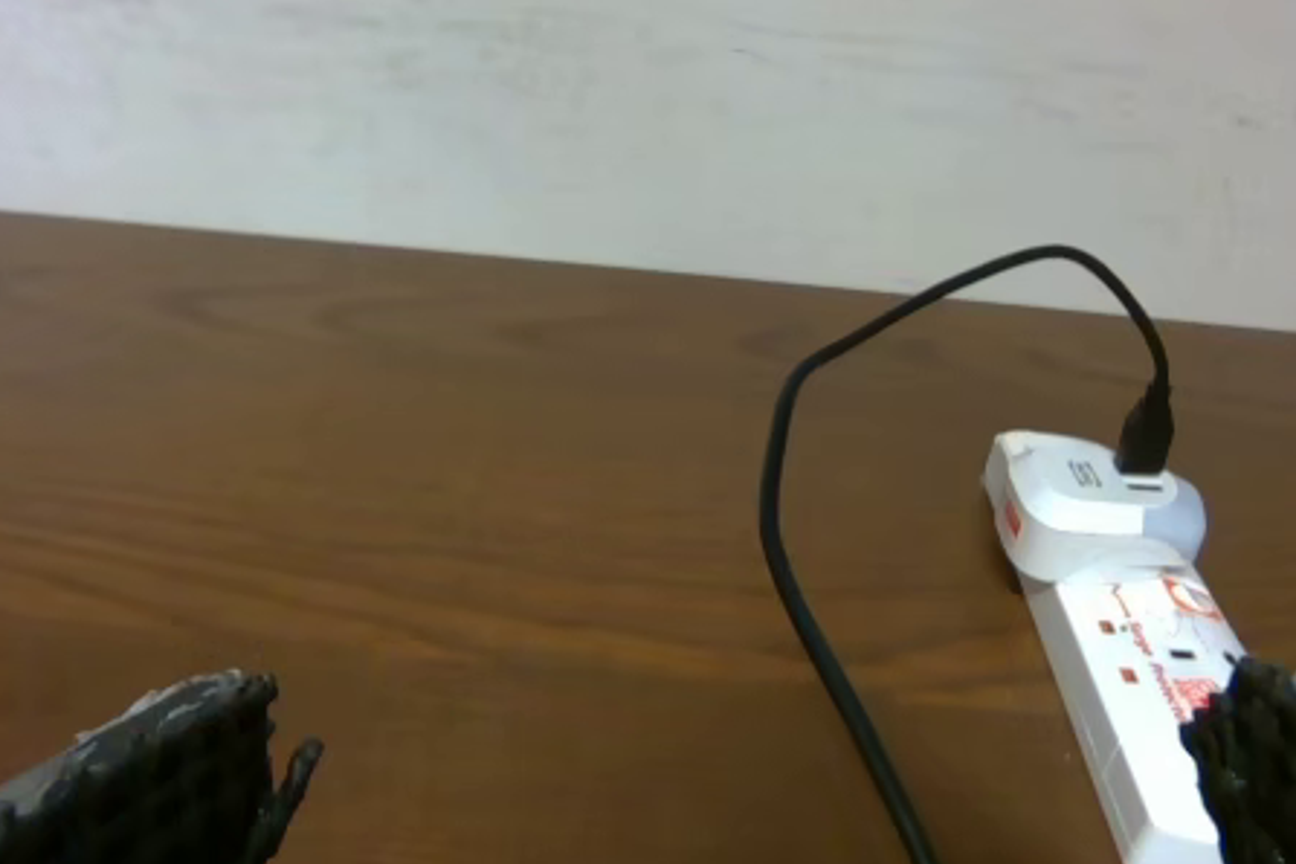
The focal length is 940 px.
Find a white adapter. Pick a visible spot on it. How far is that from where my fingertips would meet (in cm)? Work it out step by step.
Where the fingertips would meet: pixel (717, 761), depth ~ 9.5 cm
White adapter: pixel (1097, 526), depth ~ 32.9 cm
Ahead = object depth - fingertip depth = 32.9 - 9.5 = 23.4 cm
Right of the fingertips ~ 13.3 cm
Down from the fingertips ~ 0.4 cm
Straight-line distance = sqrt(ahead**2 + right**2 + down**2) = sqrt(23.4**2 + 13.3**2 + 0.4**2) = 26.9 cm
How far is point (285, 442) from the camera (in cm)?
41.6
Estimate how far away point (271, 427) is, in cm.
42.4
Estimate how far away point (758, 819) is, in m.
0.27
